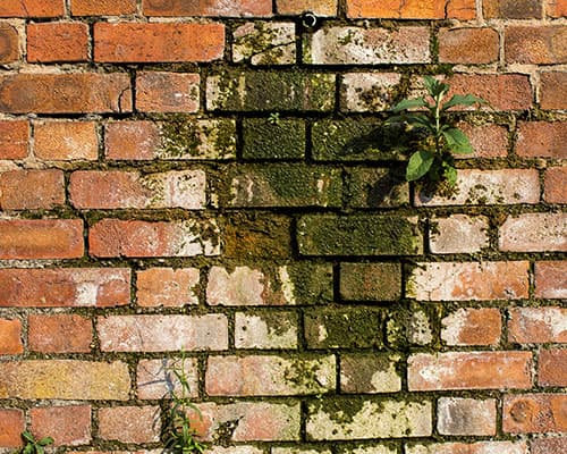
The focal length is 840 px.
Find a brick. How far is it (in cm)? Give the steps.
Position in the image: (162, 333)
Endpoints: (99, 334), (227, 331)
Size in pixels = √((227 - 99)² + (334 - 331)²) = 128 px
Actual size ≈ 22.1 cm
Depth = focal length · actual size / size in pixels = 840 · 22.1 / 128 = 145.0 cm
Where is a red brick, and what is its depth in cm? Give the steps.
Position in the image: (158, 42)
Endpoints: (94, 42), (223, 41)
Size in pixels = √((223 - 94)² + (42 - 41)²) = 129 px
Actual size ≈ 22.1 cm
Depth = focal length · actual size / size in pixels = 840 · 22.1 / 129 = 143.9 cm
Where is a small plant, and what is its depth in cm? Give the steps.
Position in the image: (434, 133)
Endpoints: (432, 77), (436, 185)
Size in pixels = √((436 - 432)² + (185 - 77)²) = 108 px
Actual size ≈ 18.4 cm
Depth = focal length · actual size / size in pixels = 840 · 18.4 / 108 = 143.1 cm
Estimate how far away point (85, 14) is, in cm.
143.2
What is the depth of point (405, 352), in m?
1.47
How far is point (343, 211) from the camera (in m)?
1.46
